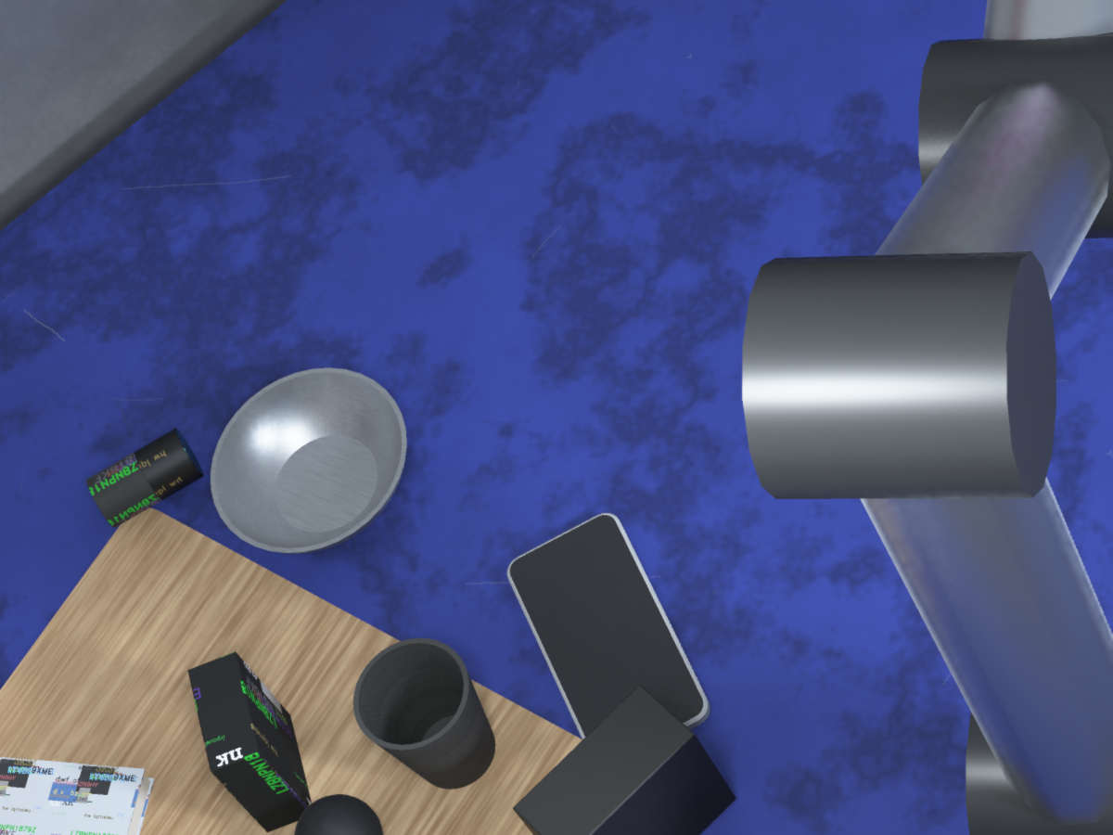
Measured point to point, the cup at x=426, y=712 and the box at x=249, y=741 are 0.1m apart.
The distance from the camera to the cup at x=426, y=712 comes out to 2.0m.
The distance from the camera to the box at x=249, y=741 comes out to 2.0m.
The range from the camera to the bowl at x=309, y=461 is 2.1m.
Compared with the surface at x=1047, y=709, the surface at x=962, y=765 is farther from the lens by 0.4m.
